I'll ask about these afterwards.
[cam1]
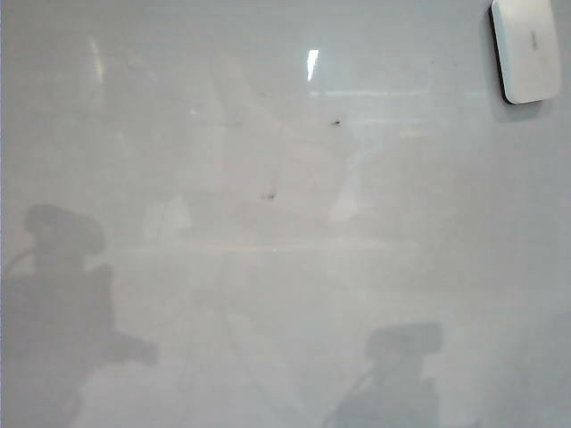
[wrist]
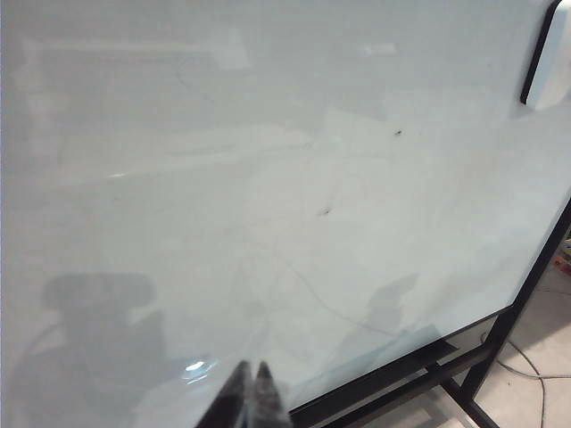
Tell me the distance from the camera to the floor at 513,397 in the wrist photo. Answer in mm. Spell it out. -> Nine hundred forty-seven millimetres
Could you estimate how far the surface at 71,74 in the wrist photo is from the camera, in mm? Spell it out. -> Two hundred fifty millimetres
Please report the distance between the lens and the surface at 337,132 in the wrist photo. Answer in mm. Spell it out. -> Three hundred seventy-eight millimetres
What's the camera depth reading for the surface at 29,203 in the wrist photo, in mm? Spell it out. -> Two hundred seventy-three millimetres
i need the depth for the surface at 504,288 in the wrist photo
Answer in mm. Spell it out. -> Seven hundred sixty-seven millimetres
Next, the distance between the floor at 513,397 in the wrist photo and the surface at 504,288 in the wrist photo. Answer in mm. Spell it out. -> Three hundred fifty-seven millimetres
